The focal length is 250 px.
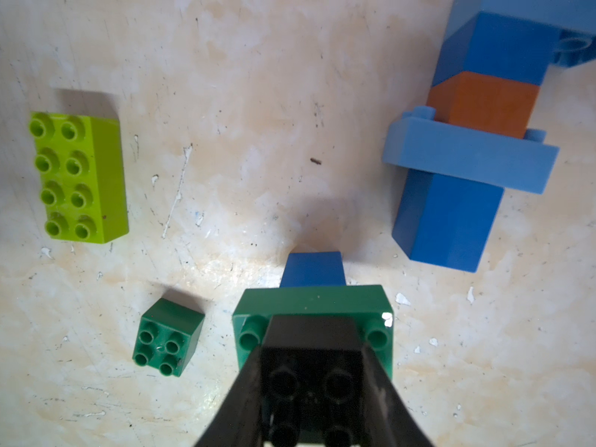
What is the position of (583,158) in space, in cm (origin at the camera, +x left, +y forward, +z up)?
(-15.2, 12.5, 3.2)

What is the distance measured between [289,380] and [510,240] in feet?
0.47

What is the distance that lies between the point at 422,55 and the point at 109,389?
0.29 meters

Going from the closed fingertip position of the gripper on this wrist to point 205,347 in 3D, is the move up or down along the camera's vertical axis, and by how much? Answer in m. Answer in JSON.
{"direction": "down", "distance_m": 0.033}

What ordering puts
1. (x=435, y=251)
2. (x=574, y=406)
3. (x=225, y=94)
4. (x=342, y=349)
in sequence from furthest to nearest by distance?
(x=574, y=406)
(x=225, y=94)
(x=435, y=251)
(x=342, y=349)

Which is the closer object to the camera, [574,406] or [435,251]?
[435,251]

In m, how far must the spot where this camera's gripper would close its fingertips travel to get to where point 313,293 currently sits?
0.02

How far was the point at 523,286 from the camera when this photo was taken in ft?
0.48

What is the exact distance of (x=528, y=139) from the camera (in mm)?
100

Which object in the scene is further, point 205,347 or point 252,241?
point 205,347

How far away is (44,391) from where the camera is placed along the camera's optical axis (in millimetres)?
205

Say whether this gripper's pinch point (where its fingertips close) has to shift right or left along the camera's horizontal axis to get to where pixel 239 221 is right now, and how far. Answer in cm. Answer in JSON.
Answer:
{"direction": "left", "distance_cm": 4.0}

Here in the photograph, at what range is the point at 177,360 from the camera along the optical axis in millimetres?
160

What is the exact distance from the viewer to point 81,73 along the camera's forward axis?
0.463 feet

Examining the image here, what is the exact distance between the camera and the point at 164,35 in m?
0.13

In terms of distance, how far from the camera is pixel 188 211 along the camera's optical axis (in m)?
0.15

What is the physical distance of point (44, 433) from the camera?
0.22 m

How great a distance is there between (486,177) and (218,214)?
0.454 ft

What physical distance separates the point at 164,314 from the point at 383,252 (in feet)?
0.46

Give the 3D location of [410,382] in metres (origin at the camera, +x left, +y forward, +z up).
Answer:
(-0.077, 0.170, -0.100)

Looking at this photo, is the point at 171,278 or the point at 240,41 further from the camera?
the point at 171,278

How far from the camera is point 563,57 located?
11.2 centimetres

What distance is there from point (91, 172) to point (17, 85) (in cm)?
7.1

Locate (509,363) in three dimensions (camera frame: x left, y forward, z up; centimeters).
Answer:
(-13.7, 15.9, -8.4)

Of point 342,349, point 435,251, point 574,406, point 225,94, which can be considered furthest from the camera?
point 574,406

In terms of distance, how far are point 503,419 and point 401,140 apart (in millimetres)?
197

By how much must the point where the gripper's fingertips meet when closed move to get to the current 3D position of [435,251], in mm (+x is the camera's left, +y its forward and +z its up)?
(-59, 17, 36)
